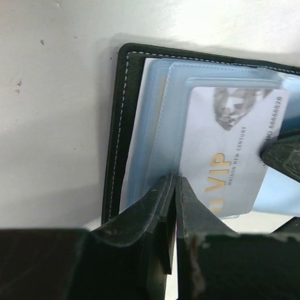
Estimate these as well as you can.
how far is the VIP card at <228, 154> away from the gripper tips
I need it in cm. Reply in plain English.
Roughly 3.3 centimeters.
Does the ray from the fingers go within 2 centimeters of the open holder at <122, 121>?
no
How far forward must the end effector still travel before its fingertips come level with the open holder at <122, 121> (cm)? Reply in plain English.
Approximately 0.6 centimeters.
